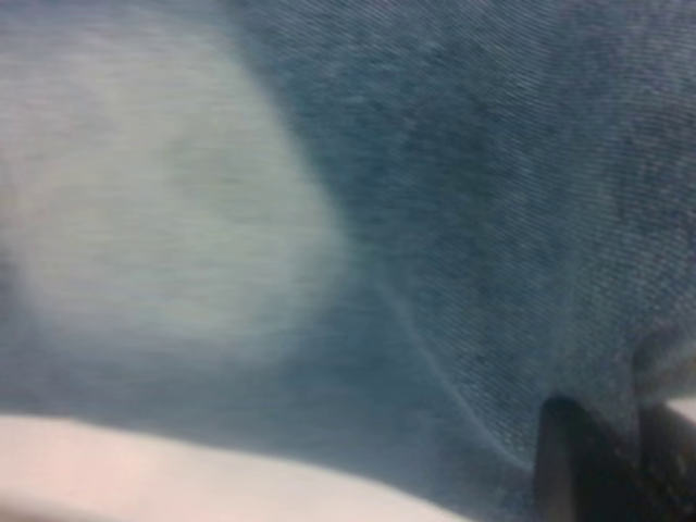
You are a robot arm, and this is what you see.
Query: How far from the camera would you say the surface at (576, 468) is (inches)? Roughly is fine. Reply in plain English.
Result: It's 4 inches away.
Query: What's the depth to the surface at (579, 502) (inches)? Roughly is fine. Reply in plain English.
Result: It's about 4 inches away.
